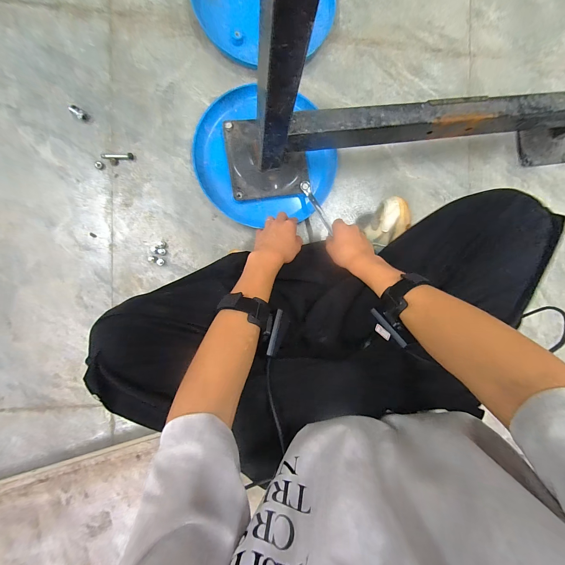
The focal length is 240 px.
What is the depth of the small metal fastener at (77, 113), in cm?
47.5
